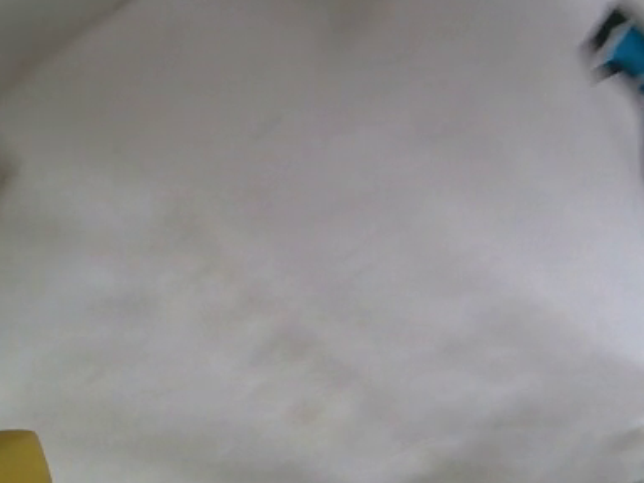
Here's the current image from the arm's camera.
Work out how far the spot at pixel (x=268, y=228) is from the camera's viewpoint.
0.173 meters.
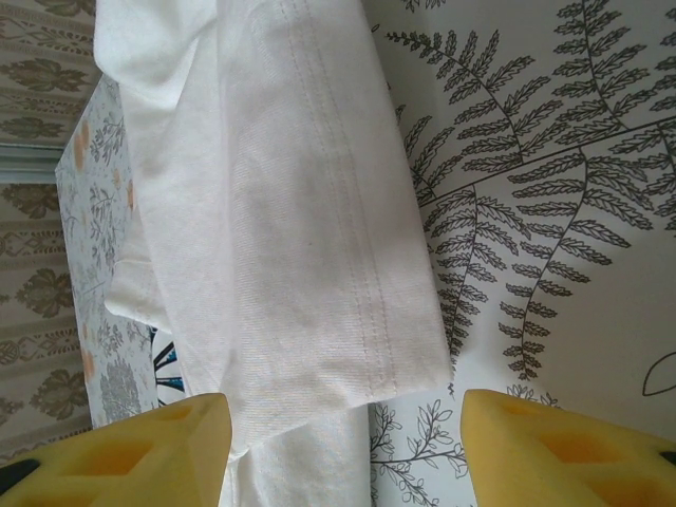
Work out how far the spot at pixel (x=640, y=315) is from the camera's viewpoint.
0.080 meters.
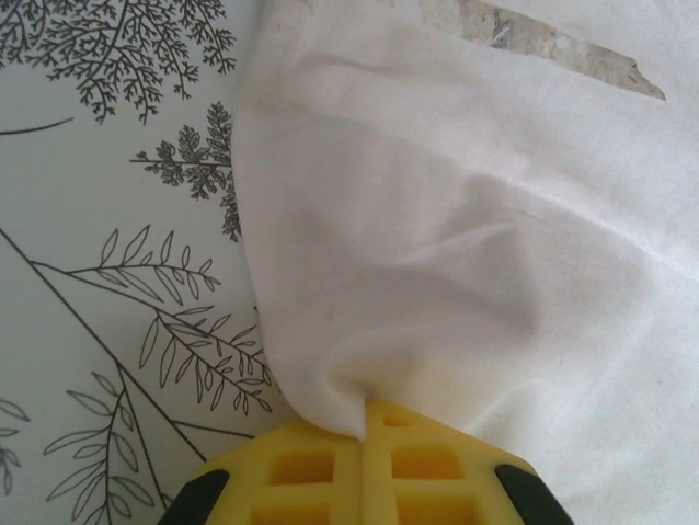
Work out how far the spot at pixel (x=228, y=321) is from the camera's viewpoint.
0.090 meters.
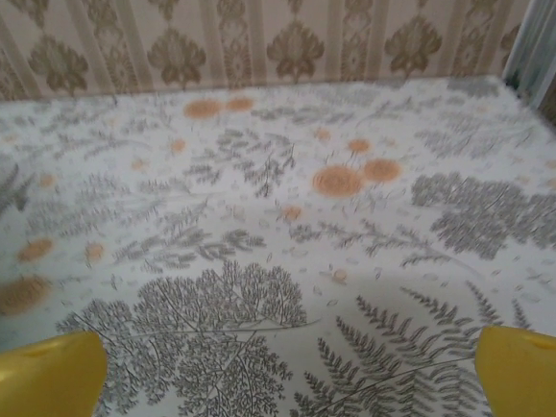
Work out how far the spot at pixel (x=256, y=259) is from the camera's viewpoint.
0.260 meters.
